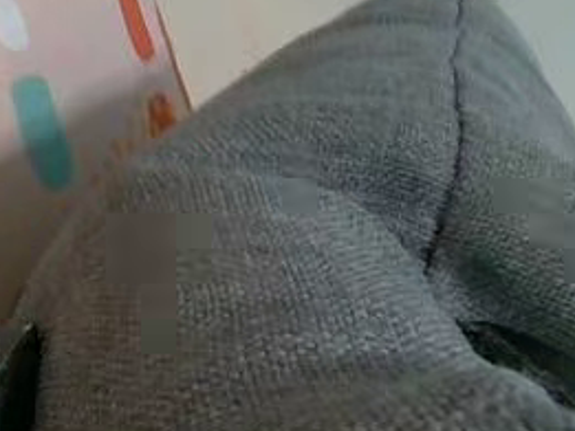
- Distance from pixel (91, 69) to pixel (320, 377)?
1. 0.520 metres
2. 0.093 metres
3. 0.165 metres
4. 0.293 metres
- 3. 0.165 metres
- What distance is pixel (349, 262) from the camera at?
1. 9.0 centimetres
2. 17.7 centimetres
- 1. 9.0 centimetres
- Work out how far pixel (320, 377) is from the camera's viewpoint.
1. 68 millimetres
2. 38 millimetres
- 1. 68 millimetres
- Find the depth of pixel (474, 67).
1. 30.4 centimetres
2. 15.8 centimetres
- 2. 15.8 centimetres
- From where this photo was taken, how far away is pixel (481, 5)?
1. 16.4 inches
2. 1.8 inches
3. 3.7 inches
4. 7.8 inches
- 4. 7.8 inches
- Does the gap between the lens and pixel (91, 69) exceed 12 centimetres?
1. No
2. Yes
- 2. Yes
